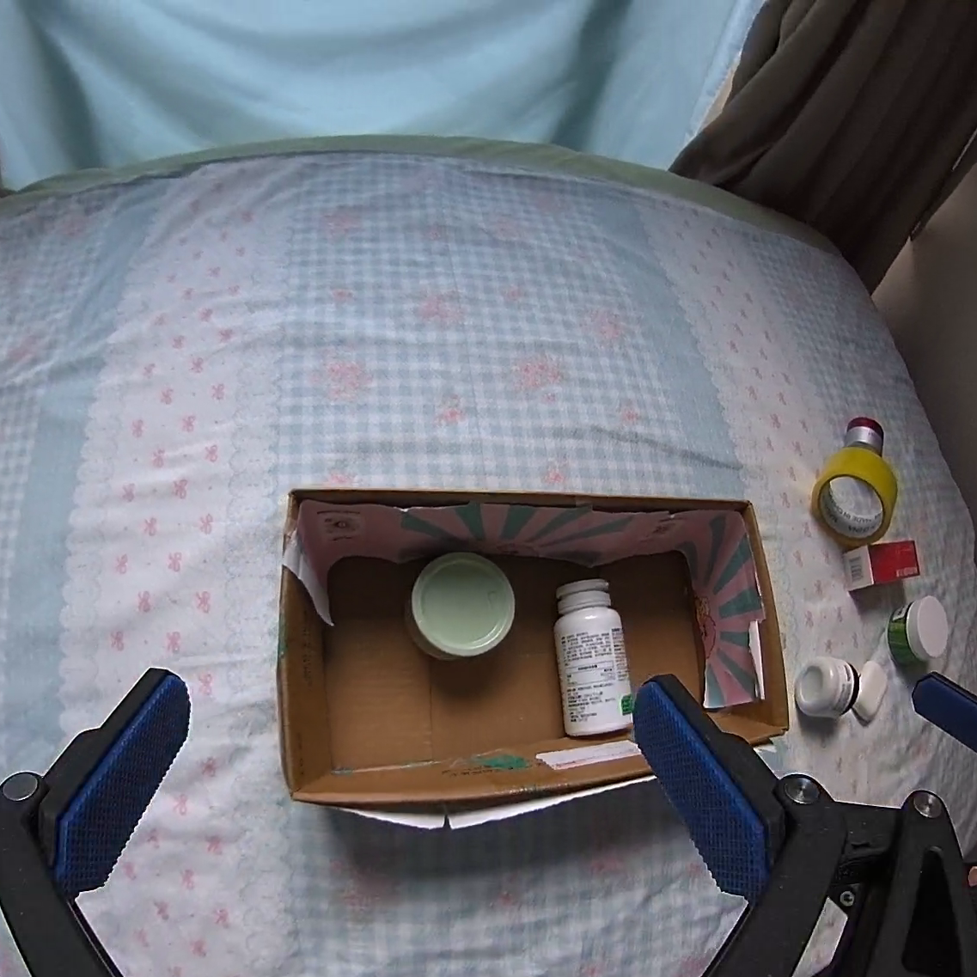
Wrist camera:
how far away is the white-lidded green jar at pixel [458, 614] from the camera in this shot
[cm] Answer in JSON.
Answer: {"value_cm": 33.3}
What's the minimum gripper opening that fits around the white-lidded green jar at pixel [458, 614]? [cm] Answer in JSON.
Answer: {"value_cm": 7.0}
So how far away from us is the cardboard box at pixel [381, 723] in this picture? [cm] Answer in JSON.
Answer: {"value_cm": 34.2}
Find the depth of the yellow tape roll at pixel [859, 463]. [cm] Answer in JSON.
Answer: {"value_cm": 36.9}
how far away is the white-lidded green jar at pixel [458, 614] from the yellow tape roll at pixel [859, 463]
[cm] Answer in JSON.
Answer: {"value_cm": 41.5}
